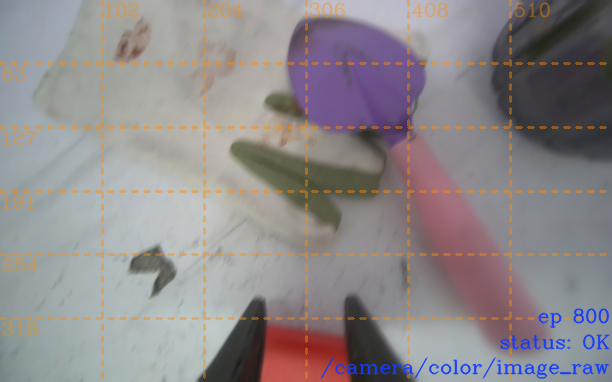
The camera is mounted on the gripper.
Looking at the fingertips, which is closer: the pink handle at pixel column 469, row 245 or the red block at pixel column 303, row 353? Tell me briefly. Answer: The red block, it's closer.
